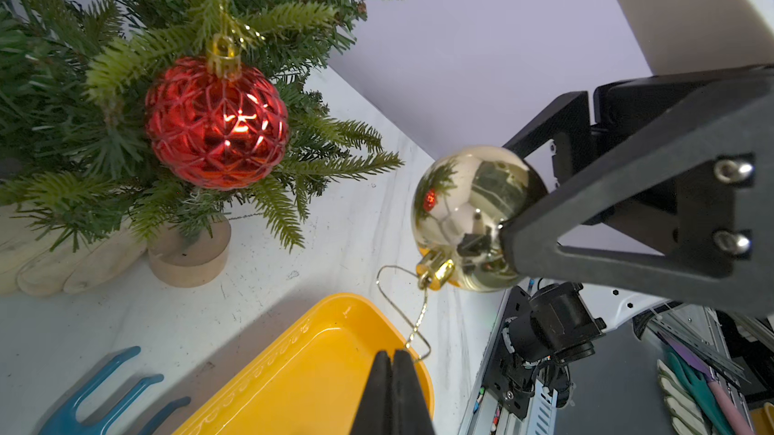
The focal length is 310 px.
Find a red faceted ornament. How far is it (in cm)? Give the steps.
Location: (217, 129)
Edge pixels: (204, 187), (224, 77)
Apparent span = sqrt((224 - 204)^2 + (187 - 77)^2) = 112 px
Actual span: about 4.3 cm
Depth = focal length * actual span / apparent span = 310 * 4.3 / 112 = 11.9 cm
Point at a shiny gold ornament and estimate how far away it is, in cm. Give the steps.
Location: (478, 186)
Edge pixels: (474, 290), (482, 146)
Apparent span = sqrt((482 - 474)^2 + (290 - 146)^2) = 144 px
Actual span: about 5.2 cm
Depth = focal length * actual span / apparent span = 310 * 5.2 / 144 = 11.2 cm
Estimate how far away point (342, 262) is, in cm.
45.3
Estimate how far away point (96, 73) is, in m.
0.104
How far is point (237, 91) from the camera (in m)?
0.121
